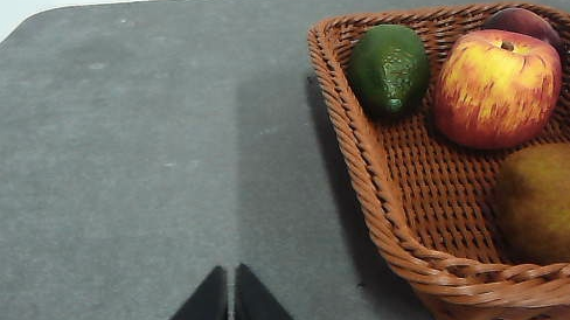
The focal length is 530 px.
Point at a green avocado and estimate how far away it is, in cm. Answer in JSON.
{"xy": [389, 67], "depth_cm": 35.3}
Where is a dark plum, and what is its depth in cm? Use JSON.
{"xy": [526, 20], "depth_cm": 36.5}
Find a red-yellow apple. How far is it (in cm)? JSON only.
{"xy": [498, 88], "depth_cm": 30.3}
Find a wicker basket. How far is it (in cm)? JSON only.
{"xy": [387, 211], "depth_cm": 22.7}
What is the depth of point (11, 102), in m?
0.470
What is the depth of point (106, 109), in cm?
44.8
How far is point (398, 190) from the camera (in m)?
0.314
